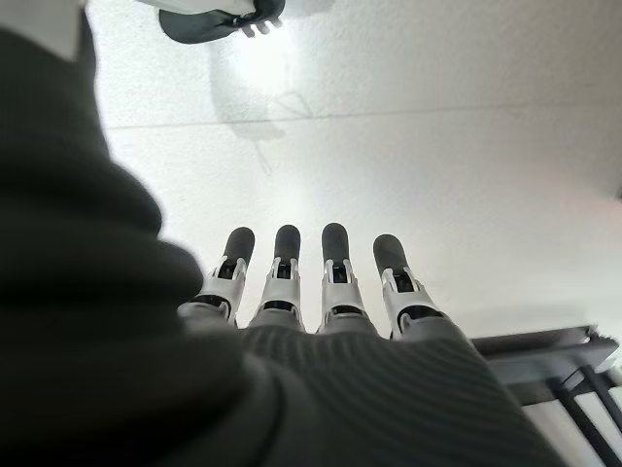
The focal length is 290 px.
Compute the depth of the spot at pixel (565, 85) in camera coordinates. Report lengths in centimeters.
57.6
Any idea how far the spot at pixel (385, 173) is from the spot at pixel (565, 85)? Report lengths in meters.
0.391
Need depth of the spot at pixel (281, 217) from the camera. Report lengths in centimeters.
69.5
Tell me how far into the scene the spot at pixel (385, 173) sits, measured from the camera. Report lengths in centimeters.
65.5
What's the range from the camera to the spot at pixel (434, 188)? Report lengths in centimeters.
69.1
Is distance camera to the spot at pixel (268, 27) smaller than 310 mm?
No.
